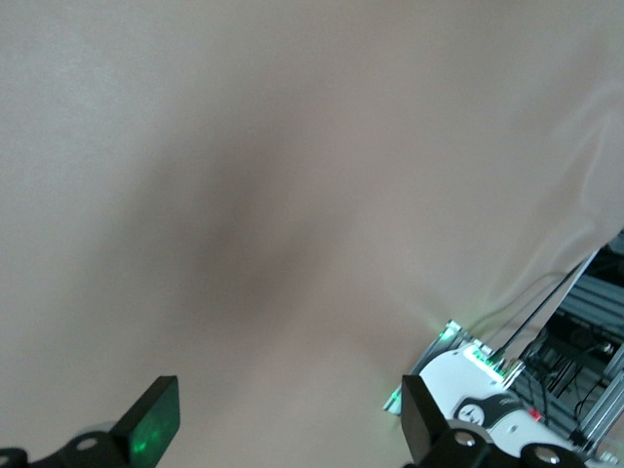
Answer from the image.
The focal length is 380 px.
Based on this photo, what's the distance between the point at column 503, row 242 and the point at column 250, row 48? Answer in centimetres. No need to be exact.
51 cm
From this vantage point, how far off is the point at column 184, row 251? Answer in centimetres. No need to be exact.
43 cm
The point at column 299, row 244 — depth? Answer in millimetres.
483 mm
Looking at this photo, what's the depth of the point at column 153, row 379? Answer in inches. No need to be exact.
18 in
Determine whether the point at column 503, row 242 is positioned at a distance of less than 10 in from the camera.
nope
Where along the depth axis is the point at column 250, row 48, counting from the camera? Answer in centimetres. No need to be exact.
39 cm
